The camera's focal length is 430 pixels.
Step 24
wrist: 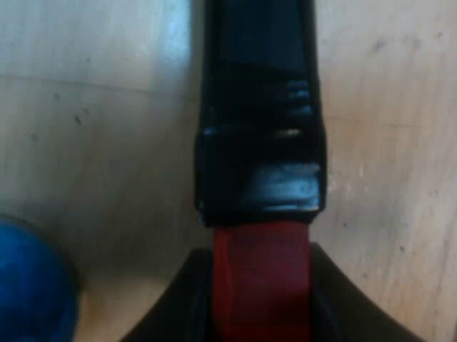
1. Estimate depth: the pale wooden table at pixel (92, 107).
~112 mm.
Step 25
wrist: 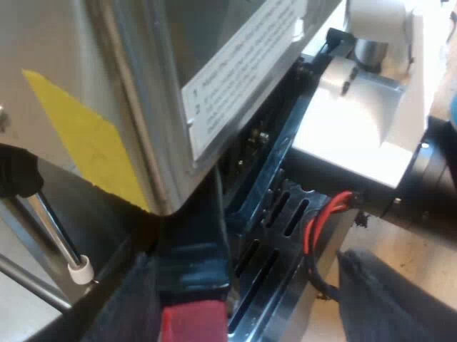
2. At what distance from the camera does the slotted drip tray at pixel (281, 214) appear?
~321 mm.
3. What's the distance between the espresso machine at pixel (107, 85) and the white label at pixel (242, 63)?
~44 mm.
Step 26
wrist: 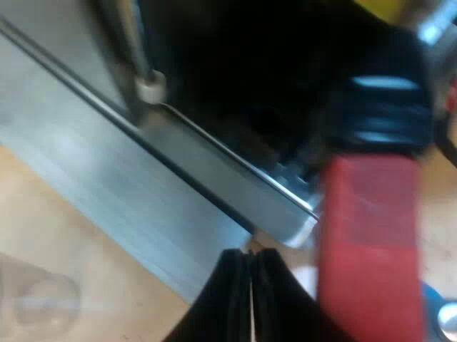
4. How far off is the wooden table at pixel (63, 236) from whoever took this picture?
~292 mm.
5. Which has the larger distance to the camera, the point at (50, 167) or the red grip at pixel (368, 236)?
The point at (50, 167).
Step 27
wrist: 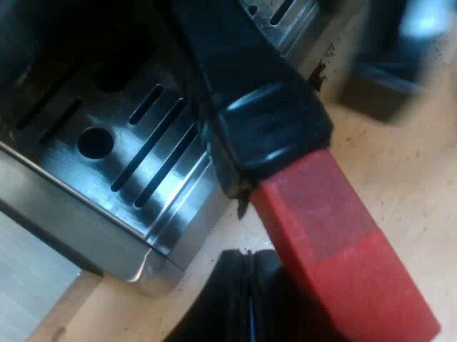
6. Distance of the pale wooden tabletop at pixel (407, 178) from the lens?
~315 mm.
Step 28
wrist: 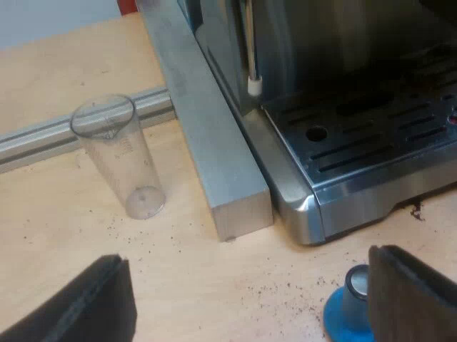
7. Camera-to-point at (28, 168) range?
~489 mm.
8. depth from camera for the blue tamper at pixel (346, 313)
~295 mm.
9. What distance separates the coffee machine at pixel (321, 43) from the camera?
~386 mm.
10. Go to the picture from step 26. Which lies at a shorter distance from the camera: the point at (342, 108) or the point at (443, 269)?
The point at (342, 108).
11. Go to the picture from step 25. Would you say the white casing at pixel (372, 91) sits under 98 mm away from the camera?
No.
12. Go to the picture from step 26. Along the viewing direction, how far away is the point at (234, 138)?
~251 mm.
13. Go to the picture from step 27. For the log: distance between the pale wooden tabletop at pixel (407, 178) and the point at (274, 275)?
~248 mm.
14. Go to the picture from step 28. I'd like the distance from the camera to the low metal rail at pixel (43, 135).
~489 mm.
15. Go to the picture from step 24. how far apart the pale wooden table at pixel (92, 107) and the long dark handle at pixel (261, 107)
~51 mm.
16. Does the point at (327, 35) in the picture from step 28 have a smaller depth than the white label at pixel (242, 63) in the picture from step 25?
No.
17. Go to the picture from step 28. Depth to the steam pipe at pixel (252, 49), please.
~360 mm.
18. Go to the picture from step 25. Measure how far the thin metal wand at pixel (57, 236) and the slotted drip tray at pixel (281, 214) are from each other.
~156 mm.
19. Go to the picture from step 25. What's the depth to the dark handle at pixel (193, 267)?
~133 mm.
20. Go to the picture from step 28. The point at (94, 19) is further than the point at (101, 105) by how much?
~315 mm.
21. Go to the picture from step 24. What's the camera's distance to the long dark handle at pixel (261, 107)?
~82 mm.
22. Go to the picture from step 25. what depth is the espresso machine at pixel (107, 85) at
~89 mm.
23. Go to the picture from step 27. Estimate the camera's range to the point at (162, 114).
~249 mm.
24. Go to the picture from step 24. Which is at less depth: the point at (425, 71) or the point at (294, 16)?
The point at (294, 16).
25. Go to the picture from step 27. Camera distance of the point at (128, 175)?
~237 mm.
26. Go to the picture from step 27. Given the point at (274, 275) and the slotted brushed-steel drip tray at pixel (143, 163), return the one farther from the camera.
The slotted brushed-steel drip tray at pixel (143, 163).
